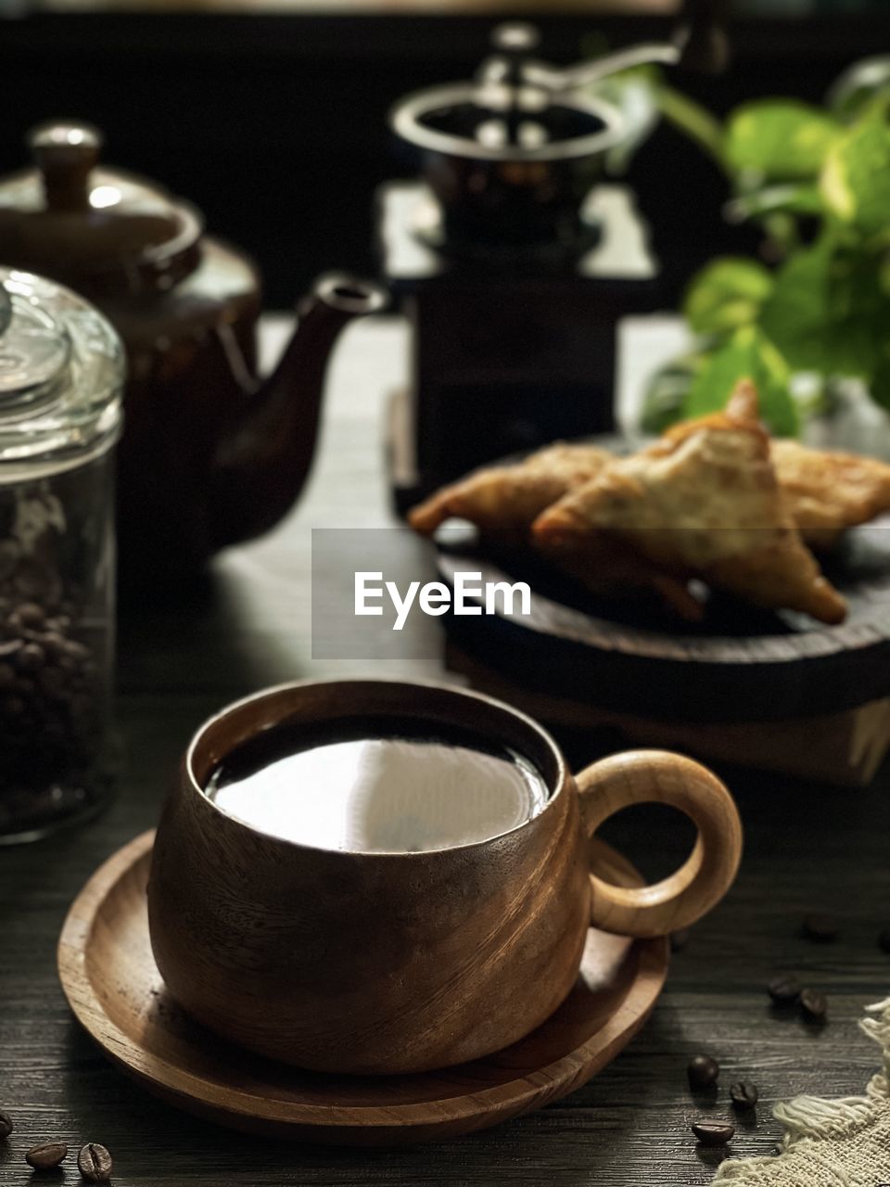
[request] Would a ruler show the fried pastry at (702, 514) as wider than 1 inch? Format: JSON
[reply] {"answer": true}
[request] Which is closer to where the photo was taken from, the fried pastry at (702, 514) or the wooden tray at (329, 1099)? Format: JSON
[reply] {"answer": "wooden tray"}
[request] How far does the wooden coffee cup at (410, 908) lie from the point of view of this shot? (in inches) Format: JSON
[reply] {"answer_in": 22}
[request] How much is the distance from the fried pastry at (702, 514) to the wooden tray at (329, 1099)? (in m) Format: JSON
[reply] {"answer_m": 0.23}
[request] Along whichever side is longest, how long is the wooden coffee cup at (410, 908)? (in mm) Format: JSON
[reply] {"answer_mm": 136}
